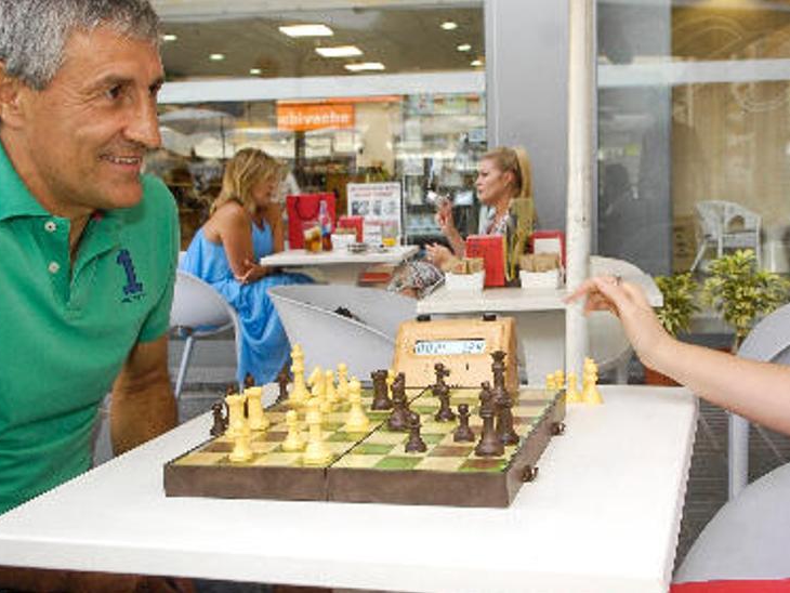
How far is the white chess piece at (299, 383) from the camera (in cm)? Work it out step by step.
Edge pixels: (299, 356), (299, 405)
Actual size ≈ 7.9 cm
Size in pixels = 405 − 356 = 49 px
Focal length ≈ 1120 px
Distance from the camera = focal length × actual size / size in pixels = 1120 × 7.9 / 49 = 180.6 cm
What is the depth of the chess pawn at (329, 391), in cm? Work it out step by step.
Edge pixels: (327, 369), (331, 412)
Actual size ≈ 6.9 cm
Size in pixels = √((331 − 327)² + (412 − 369)²) = 43 px
Distance from the camera = focal length × actual size / size in pixels = 1120 × 6.9 / 43 = 179.7 cm
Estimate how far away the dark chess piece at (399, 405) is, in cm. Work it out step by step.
Edge pixels: (403, 373), (396, 430)
Actual size ≈ 8.2 cm
Size in pixels = √((403 − 396)² + (430 − 373)²) = 57 px
Distance from the camera = focal length × actual size / size in pixels = 1120 × 8.2 / 57 = 161.1 cm
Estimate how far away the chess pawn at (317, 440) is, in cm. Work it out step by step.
Edge pixels: (317, 410), (313, 464)
Actual size ≈ 6.8 cm
Size in pixels = √((317 − 313)² + (464 − 410)²) = 54 px
Distance from the camera = focal length × actual size / size in pixels = 1120 × 6.8 / 54 = 141.0 cm
